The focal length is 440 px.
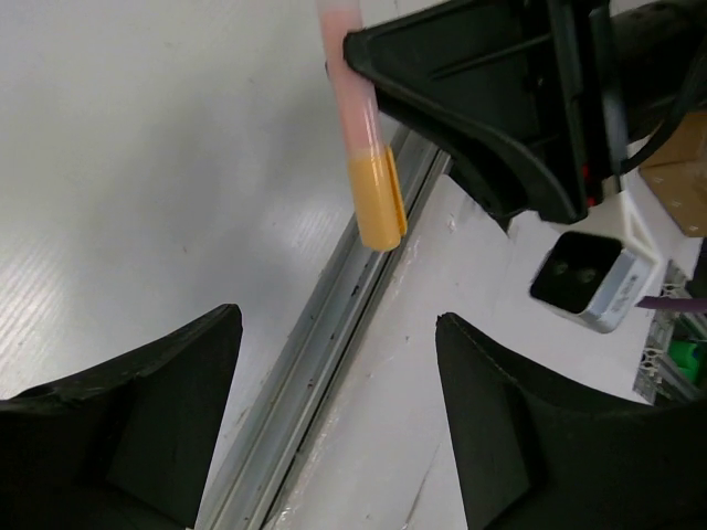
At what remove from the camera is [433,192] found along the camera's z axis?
17.37 inches

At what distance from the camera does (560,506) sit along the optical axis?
0.212ft

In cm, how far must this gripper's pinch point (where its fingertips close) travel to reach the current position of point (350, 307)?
25.3

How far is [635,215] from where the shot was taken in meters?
0.19

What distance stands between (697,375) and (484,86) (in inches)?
32.92

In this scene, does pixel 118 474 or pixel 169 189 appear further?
pixel 169 189

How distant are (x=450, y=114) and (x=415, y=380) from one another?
314 millimetres

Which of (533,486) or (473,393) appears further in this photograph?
(473,393)

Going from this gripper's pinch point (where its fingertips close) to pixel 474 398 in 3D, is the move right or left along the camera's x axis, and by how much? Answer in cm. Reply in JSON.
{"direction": "right", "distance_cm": 3.4}

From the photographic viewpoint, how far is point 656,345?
0.70 m

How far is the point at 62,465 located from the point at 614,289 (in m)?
0.21

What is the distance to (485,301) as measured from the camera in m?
0.49

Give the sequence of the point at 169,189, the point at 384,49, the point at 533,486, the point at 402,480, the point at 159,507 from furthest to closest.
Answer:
the point at 402,480 > the point at 169,189 > the point at 384,49 > the point at 159,507 > the point at 533,486

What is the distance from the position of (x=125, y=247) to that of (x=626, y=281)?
30.4cm

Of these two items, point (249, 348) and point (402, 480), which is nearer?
point (249, 348)

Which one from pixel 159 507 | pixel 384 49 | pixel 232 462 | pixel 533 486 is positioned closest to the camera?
pixel 533 486

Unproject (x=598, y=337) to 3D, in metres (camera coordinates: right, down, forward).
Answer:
(0.353, 0.099, 0.622)

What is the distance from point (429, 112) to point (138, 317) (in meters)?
0.24

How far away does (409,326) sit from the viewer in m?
0.43

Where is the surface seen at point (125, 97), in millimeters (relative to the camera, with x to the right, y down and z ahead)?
(-158, -119, 298)

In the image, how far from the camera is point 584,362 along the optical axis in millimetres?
605

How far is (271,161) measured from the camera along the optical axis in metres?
0.36

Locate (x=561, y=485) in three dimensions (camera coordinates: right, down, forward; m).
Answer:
(0.030, 0.031, 0.061)

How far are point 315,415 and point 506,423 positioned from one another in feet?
1.07

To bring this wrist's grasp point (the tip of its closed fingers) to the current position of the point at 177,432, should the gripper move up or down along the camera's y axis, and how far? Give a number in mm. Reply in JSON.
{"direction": "down", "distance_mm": 21}

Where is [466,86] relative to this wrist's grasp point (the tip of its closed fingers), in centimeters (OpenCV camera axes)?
(5.2, -9.0, 2.5)

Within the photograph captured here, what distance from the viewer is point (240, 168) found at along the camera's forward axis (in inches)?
13.47
